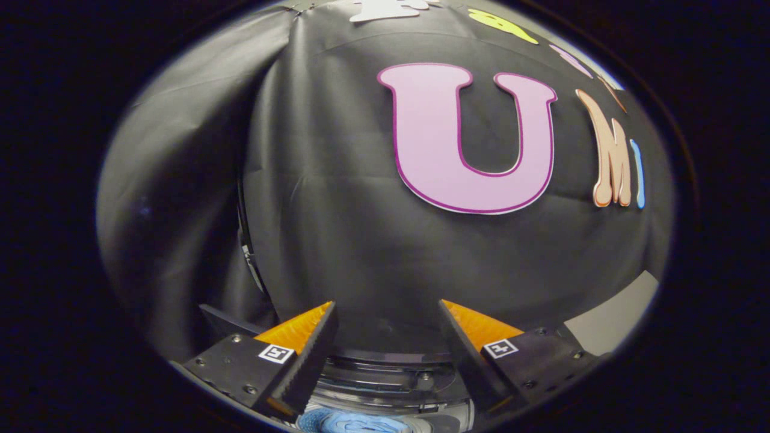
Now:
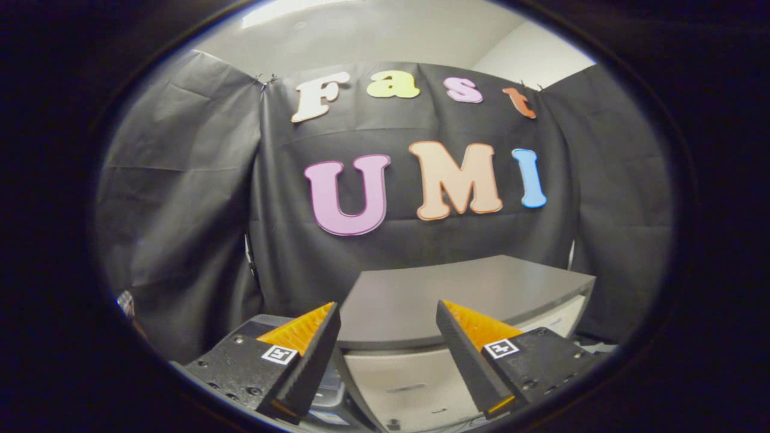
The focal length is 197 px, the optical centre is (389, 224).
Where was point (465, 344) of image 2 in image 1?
on the gripper
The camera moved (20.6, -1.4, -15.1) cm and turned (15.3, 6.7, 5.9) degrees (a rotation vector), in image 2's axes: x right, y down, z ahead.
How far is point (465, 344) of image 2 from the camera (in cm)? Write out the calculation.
Match in image 1: it moves with the camera, so can't triangulate
Estimated depth ≈ 8.1 cm
